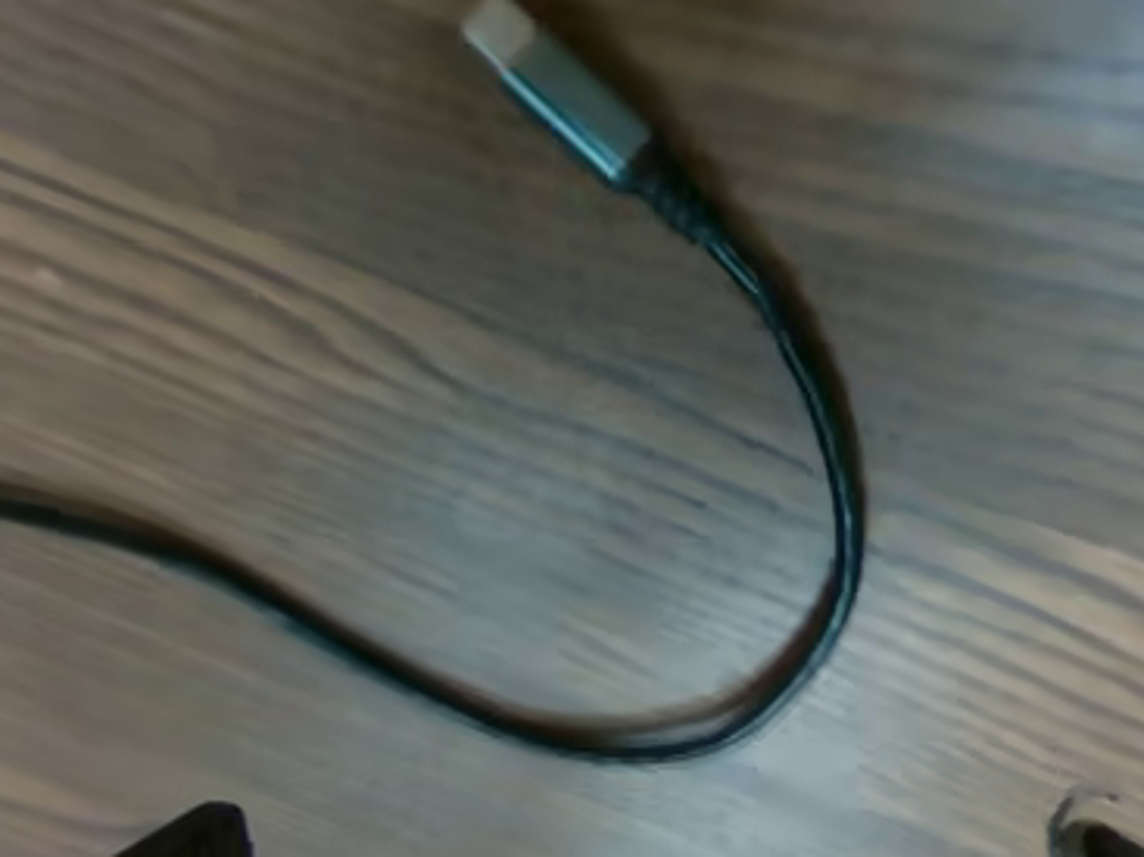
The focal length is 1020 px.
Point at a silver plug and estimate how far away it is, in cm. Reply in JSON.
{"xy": [556, 88], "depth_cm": 13.9}
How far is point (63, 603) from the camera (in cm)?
21.6
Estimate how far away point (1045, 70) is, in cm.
13.2
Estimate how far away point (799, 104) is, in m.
0.140
